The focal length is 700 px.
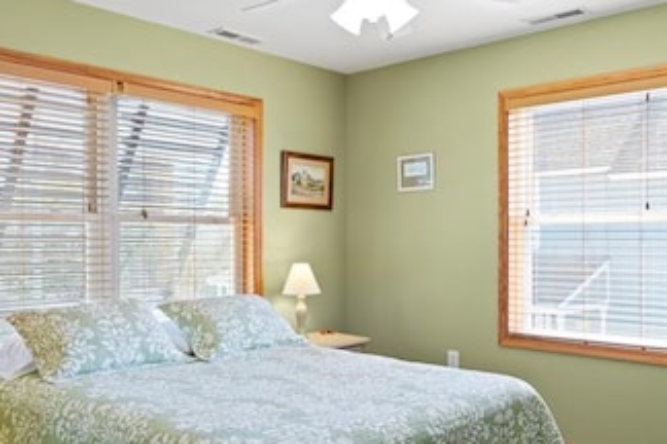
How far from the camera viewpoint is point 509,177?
4.38 metres

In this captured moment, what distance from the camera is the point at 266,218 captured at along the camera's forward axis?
185 inches

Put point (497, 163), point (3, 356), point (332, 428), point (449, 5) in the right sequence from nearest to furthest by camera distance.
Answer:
point (332, 428), point (3, 356), point (449, 5), point (497, 163)

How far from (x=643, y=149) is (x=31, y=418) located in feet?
10.9

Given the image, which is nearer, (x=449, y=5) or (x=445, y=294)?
(x=449, y=5)

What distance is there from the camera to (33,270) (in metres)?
3.54

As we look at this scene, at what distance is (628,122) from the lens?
12.8ft

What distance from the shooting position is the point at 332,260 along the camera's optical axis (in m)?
5.17

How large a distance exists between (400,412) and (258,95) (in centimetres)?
280

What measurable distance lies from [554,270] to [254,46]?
93.0 inches

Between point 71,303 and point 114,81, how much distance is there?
1.24 meters

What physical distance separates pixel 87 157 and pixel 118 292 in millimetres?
771

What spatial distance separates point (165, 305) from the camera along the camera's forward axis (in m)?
3.67

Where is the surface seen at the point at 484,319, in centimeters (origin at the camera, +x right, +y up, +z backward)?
(96, -63, -447)

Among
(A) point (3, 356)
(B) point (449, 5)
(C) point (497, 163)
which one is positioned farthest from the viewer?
(C) point (497, 163)

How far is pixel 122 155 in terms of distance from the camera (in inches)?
156

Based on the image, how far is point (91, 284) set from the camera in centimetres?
379

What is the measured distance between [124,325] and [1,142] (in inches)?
44.2

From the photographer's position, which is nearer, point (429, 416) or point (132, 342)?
point (429, 416)

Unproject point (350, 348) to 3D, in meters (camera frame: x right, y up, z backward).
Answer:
(0.11, -0.82, -4.51)

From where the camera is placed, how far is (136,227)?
4017 mm

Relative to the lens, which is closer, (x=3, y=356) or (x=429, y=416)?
(x=429, y=416)

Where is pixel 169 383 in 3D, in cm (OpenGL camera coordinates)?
(-67, -66, -284)
